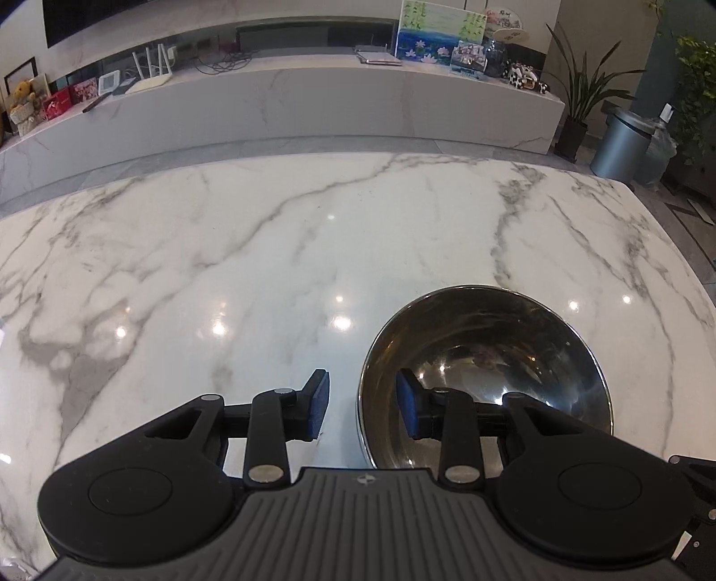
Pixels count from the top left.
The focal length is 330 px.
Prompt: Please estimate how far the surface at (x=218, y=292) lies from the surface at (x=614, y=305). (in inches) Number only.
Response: 14.4

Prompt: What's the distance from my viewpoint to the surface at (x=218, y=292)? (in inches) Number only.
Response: 9.4

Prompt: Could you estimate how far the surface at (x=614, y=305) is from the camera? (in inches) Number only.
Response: 10.5

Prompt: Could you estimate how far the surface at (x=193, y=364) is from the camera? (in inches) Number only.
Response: 8.0

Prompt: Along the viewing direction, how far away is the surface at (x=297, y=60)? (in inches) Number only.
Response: 41.6

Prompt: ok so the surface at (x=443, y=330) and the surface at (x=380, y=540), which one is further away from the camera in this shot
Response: surface at (x=443, y=330)

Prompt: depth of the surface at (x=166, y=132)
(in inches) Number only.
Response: 41.1

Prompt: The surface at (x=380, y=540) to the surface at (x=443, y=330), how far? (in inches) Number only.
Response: 5.4

